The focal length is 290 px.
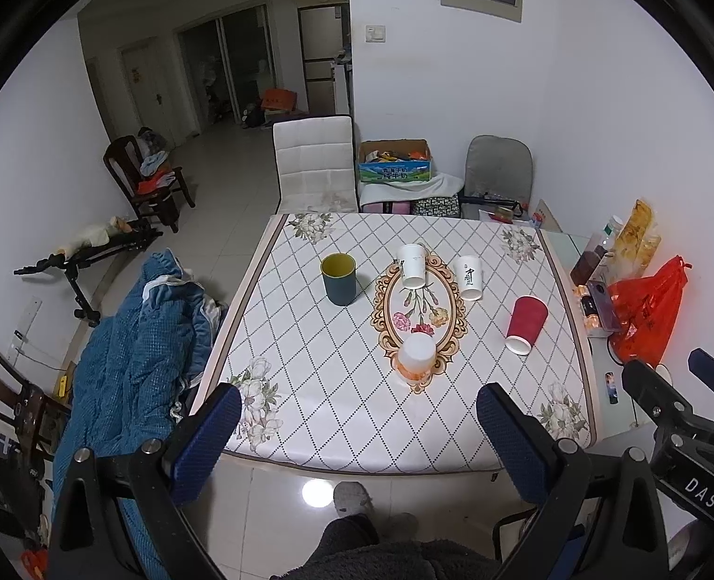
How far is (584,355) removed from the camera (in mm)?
525

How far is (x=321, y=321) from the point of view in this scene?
0.62 meters

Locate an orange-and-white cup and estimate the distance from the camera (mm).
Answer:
[416, 359], 469 mm

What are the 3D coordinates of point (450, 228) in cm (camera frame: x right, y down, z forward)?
(27.7, -18.5, 81.5)

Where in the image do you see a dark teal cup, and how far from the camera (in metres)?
(338,279), 0.570 metres

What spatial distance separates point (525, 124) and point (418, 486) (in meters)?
1.79

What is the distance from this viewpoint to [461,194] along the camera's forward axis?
1419 millimetres

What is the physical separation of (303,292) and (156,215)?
7.888 feet

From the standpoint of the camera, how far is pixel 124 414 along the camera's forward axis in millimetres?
752

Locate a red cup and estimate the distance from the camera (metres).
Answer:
[526,325], 0.518 metres

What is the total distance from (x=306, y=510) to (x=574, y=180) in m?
1.77

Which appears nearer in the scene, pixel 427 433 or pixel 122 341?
pixel 427 433

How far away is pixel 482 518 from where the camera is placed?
82.4cm

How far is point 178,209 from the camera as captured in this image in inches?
91.02

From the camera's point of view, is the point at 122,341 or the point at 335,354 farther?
the point at 122,341

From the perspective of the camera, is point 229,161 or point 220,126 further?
point 220,126

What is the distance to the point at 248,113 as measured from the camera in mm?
3414

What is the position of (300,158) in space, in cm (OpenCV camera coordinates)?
(-28.7, -66.6, 132.9)

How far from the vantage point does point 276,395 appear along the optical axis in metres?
0.52

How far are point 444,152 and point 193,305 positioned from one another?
4.652 ft

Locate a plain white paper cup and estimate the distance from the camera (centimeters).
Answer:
(412, 266), 64.7 centimeters

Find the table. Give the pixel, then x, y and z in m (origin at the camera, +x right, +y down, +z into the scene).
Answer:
(308, 357), at (-0.099, 0.138, 0.570)

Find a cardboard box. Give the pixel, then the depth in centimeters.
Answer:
(395, 162), 122.5 centimeters
